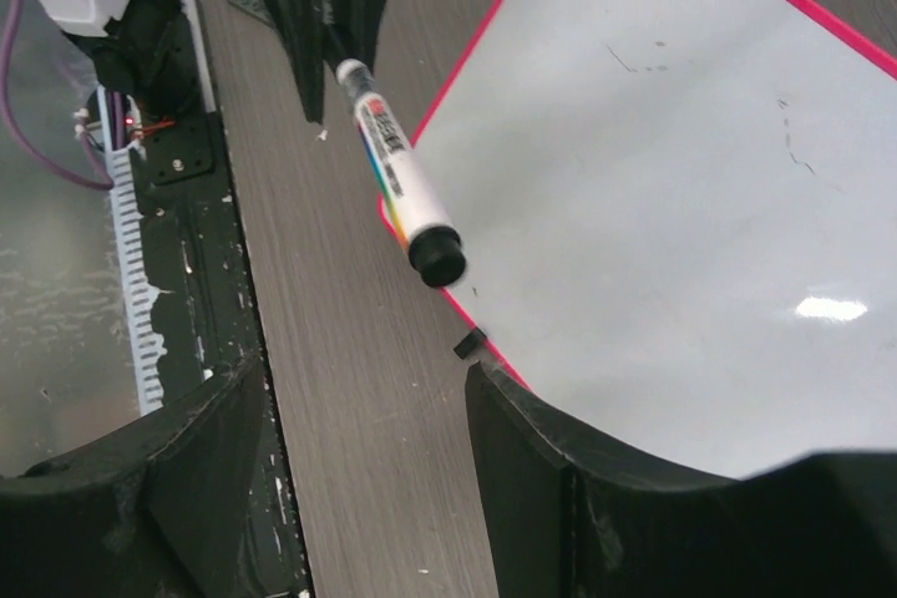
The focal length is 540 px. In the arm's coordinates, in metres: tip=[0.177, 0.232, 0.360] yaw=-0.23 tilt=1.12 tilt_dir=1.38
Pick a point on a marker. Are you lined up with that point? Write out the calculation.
Marker: pixel (426, 233)
Going straight down, the gripper lands at: (402, 417)
Offset right in the picture ≈ 0.017 m
Offset up in the picture ≈ 0.018 m
Picture right, in the arm's axes = (cos(yaw), sin(yaw)) = (cos(-0.23), sin(-0.23)) = (0.974, -0.228)
Picture up, in the arm's axes = (-sin(yaw), cos(yaw)) = (0.228, 0.974)
Move = offset right * picture right + offset up * picture up = 0.017 * (0.974, -0.228) + 0.018 * (0.228, 0.974) = (0.021, 0.014) m
Target = tip + move = (0.177, 0.232) + (0.021, 0.014) = (0.198, 0.246) m
Distance to move = sqrt(0.021^2 + 0.014^2) = 0.025 m
Lined up (within 0.02 m)? 0.025 >= 0.02, so no
